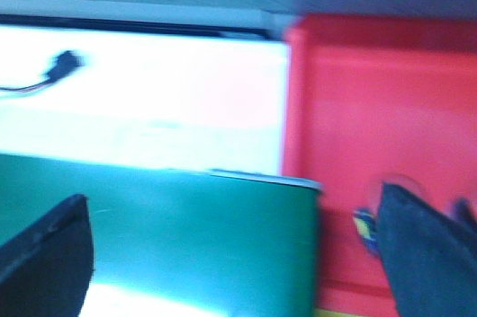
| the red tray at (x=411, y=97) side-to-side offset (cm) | right by 15.8 |
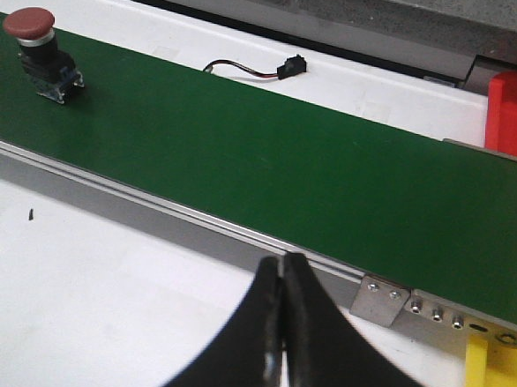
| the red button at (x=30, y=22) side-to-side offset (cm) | left by 19.3 |
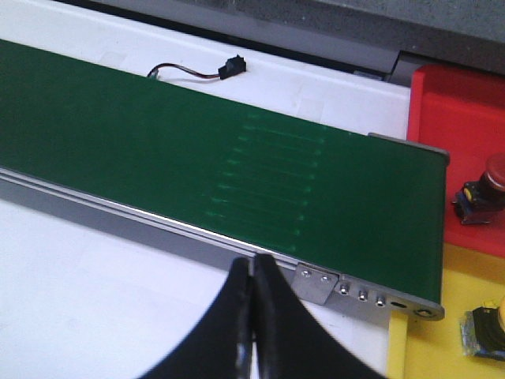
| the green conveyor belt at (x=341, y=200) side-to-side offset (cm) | right by 7.5 |
